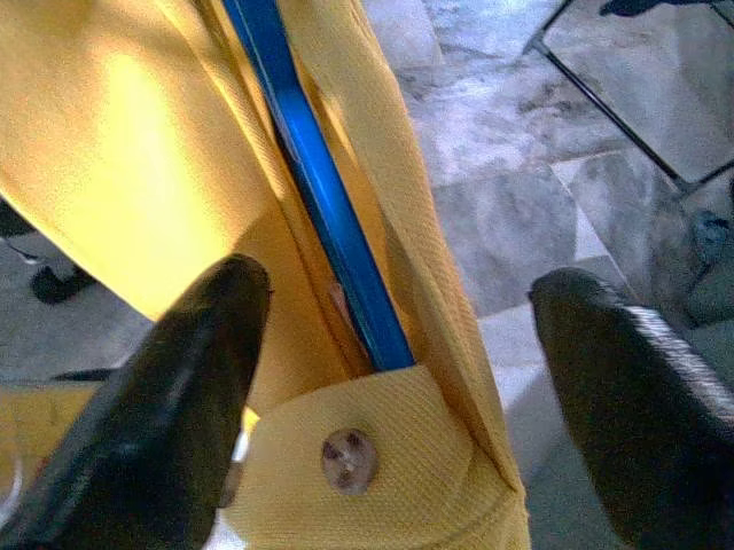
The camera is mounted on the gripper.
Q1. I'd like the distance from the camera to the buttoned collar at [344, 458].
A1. 8.7cm.

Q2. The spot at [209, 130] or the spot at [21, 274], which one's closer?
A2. The spot at [209, 130].

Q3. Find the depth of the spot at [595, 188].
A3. 111.7cm.

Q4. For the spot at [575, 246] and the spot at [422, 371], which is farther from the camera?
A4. The spot at [575, 246].

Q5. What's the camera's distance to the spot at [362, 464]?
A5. 8.3cm.

